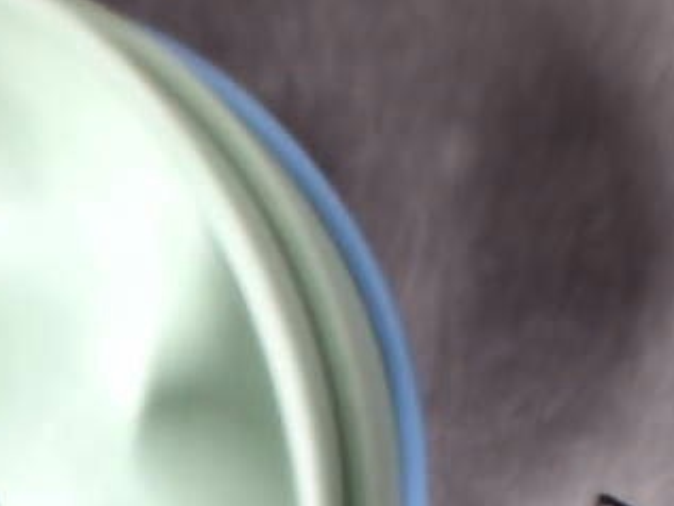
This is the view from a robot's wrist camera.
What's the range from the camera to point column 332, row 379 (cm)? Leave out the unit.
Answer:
10.7
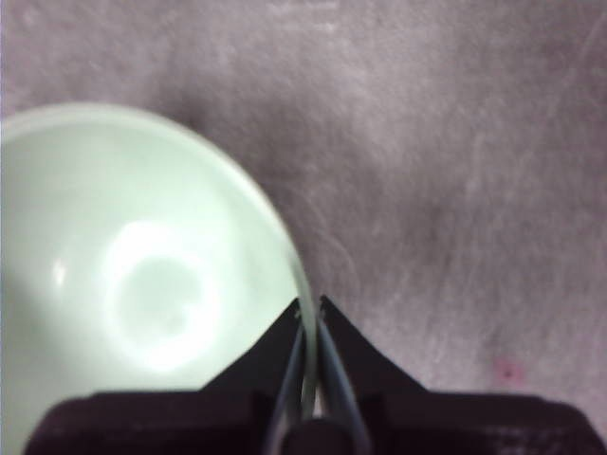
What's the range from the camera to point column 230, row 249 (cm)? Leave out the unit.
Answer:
16.3
